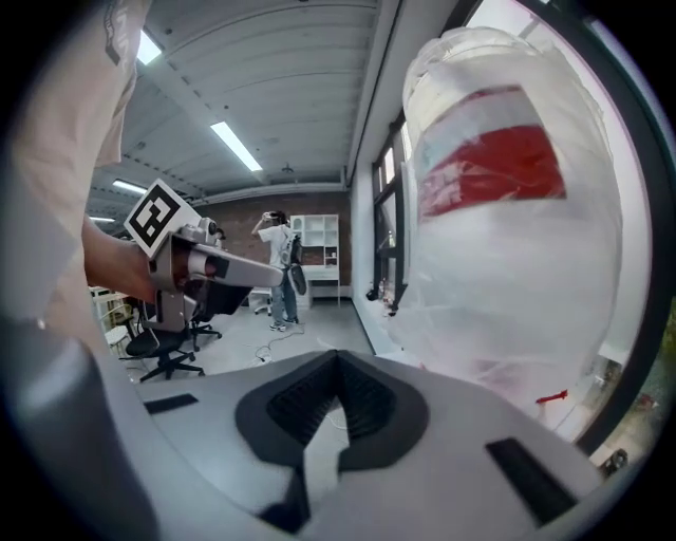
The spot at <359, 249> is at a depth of 253 cm.
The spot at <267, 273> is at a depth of 17 cm.
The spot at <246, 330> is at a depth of 206 cm.
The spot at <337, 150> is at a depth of 239 cm.
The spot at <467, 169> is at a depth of 9 cm.
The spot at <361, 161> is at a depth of 232 cm.
